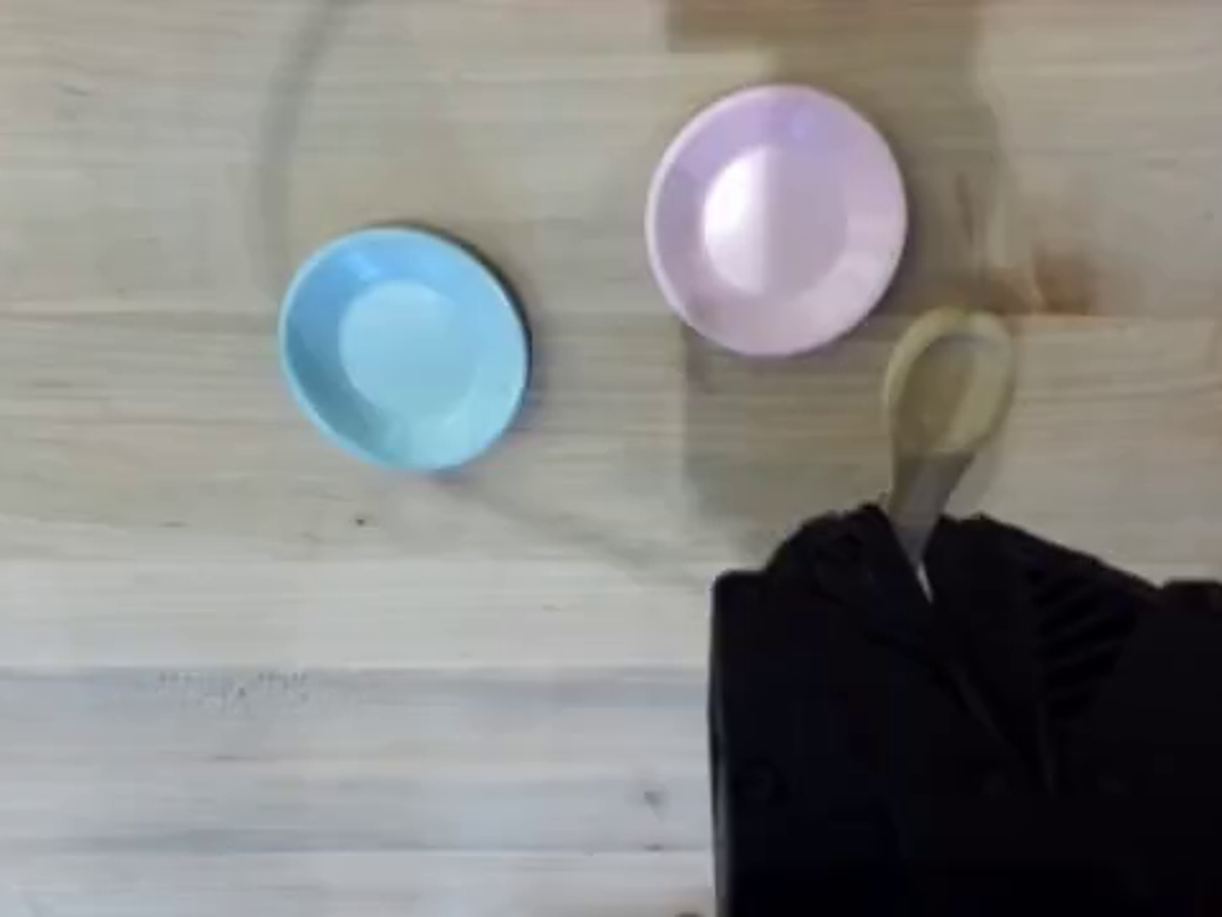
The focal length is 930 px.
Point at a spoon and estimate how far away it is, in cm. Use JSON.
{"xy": [950, 370], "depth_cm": 31.0}
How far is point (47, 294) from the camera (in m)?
0.30
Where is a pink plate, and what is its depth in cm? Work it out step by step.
Pixel: (775, 194)
Endpoints: (776, 87), (776, 355)
Size in the image = 355 - 87 = 268 px
Real size ≈ 7.9 cm
Depth = focal length * real size / size in the image = 930 * 7.9 / 268 = 27.4 cm
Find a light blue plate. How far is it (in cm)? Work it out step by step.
Pixel: (403, 327)
Endpoints: (281, 350), (528, 350)
Size in the image = 528 - 281 = 247 px
Real size ≈ 7.9 cm
Depth = focal length * real size / size in the image = 930 * 7.9 / 247 = 29.7 cm
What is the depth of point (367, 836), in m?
0.39
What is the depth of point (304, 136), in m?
0.28
